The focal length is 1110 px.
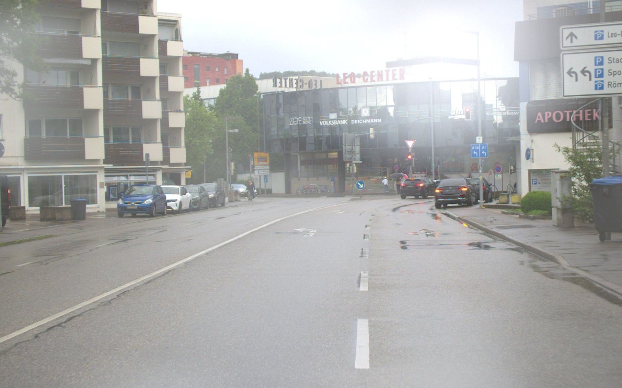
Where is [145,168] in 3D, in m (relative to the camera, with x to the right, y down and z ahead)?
(-10.64, -1.40, 72.42)

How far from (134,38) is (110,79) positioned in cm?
1267

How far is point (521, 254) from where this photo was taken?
23.6 m

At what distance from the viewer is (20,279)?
17915mm

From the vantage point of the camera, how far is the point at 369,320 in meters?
12.0

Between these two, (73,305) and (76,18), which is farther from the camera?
(76,18)

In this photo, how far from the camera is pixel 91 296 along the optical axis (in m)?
14.7

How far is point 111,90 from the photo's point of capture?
61389 millimetres

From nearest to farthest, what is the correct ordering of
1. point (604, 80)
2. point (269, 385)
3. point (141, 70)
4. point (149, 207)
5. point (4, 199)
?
point (269, 385), point (604, 80), point (4, 199), point (149, 207), point (141, 70)

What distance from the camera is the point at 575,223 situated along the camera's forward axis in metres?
28.4

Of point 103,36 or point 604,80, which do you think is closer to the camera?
point 604,80

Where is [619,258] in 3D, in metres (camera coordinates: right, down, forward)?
(5.29, 1.16, 18.92)

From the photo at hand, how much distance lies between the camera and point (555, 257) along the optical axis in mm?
20326

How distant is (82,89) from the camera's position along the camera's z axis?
60.1 metres

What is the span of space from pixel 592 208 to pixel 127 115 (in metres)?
47.5

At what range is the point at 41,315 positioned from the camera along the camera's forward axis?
41.1ft

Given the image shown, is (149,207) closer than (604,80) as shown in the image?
No

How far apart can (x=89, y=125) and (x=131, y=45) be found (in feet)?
39.9

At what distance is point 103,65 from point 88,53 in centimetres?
151

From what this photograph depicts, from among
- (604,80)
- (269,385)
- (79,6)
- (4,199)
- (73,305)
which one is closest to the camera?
(269,385)

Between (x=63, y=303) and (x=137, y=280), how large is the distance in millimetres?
2882

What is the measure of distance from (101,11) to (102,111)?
5523 mm

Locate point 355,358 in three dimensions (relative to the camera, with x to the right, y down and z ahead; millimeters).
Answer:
(395, 1426, 9445)
